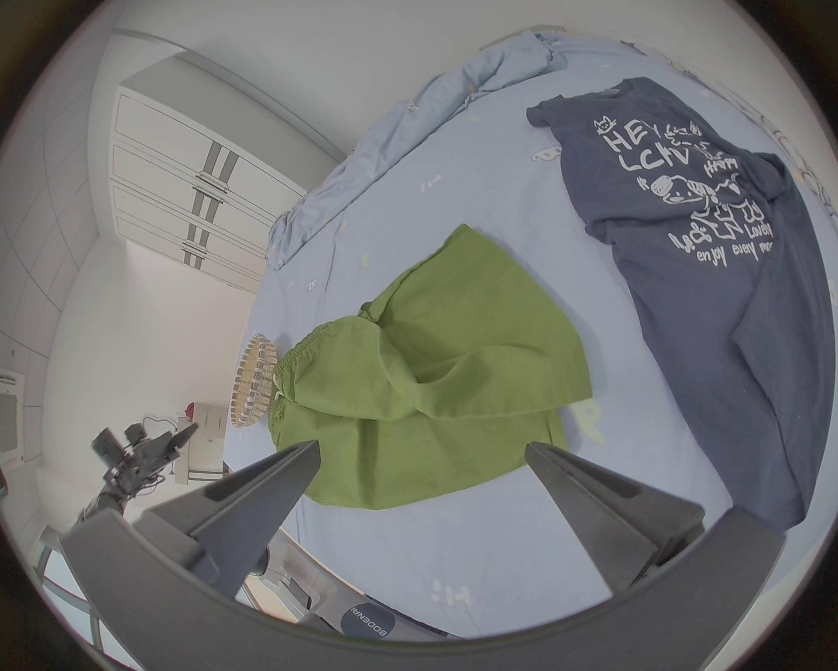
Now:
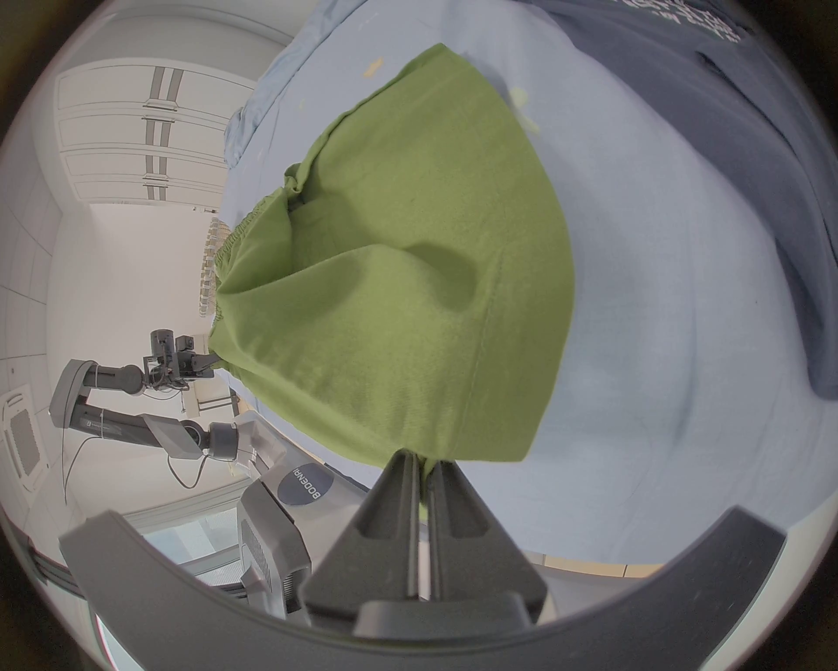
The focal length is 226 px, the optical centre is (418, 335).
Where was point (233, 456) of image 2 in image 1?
[261, 573]
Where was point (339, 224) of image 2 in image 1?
[445, 461]
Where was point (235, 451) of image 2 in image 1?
[265, 569]
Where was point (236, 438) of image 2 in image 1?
[267, 559]
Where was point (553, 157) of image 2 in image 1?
[611, 459]
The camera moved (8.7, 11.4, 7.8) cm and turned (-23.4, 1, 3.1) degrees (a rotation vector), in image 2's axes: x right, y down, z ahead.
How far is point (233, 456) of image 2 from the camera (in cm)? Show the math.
In image 1: (261, 573)
Lens distortion: too large to triangulate
Depth ≈ 37.3 cm
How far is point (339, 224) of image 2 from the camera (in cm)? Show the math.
In image 1: (445, 461)
Lens distortion: too large to triangulate
Depth ≈ 15.7 cm
